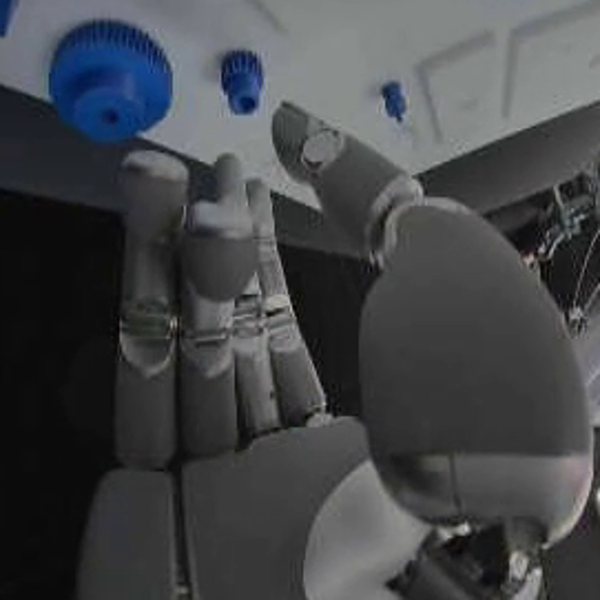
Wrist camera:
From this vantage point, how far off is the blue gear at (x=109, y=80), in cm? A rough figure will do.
I'd estimate 10 cm.
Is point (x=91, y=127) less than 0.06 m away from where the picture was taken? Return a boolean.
false
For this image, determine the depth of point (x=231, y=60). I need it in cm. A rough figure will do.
Point (x=231, y=60) sits about 12 cm away.
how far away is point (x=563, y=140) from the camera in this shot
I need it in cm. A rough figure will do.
Close to 28 cm.
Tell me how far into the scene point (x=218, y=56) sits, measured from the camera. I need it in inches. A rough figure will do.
That's 5 in.
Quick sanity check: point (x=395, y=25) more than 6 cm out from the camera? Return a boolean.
true
